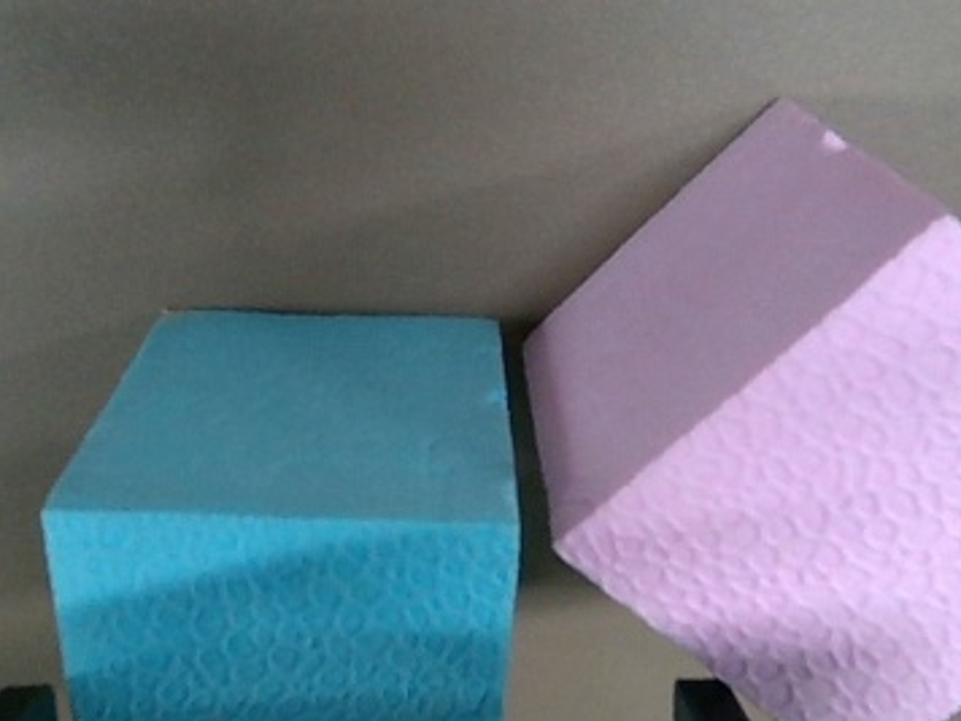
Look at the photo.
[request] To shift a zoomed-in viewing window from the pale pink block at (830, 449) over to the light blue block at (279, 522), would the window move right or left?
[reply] Left.
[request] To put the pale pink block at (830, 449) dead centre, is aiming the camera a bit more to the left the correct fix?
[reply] No.
